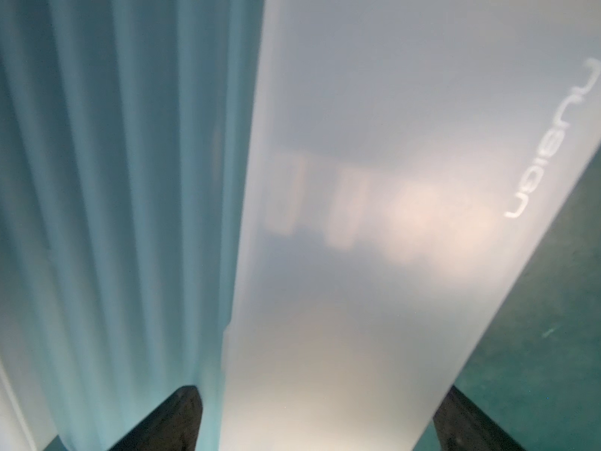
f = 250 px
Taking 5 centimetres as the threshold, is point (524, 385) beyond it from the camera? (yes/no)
yes
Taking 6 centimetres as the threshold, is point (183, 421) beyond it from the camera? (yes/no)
yes
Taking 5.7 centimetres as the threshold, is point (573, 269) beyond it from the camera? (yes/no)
yes
